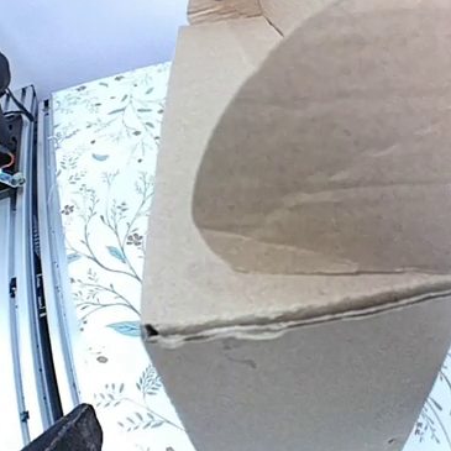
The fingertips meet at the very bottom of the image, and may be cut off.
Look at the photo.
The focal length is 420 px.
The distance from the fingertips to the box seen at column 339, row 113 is 0.077 metres.
